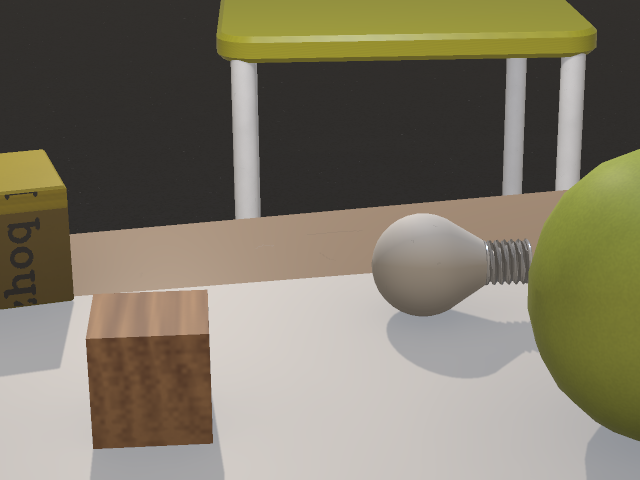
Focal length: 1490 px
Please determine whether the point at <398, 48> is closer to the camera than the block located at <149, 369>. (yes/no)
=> No
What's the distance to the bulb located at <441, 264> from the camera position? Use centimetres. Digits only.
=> 43.3
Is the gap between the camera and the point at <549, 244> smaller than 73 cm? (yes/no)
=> Yes
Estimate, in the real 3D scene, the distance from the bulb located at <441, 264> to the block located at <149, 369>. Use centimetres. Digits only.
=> 10.6
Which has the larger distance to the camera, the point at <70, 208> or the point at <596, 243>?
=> point at <70, 208>
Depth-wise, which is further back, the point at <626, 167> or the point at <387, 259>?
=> point at <387, 259>
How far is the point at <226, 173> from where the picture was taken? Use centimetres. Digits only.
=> 276.5
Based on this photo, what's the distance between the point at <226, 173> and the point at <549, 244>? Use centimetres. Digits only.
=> 242.3
